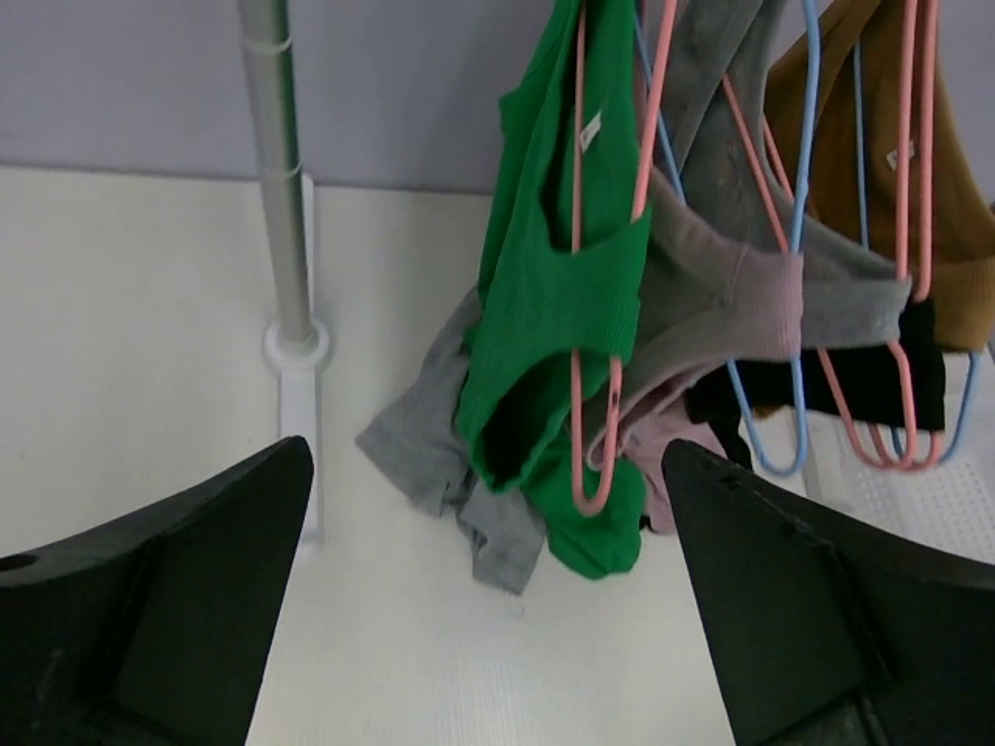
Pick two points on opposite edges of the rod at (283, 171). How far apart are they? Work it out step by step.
Real size ≈ 2.1 cm
Opposite edges: (260, 174), (300, 170)
Apparent size = √((300 - 260)² + (174 - 170)²) = 40 px
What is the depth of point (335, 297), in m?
0.590
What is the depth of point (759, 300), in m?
0.260
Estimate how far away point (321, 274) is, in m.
0.596
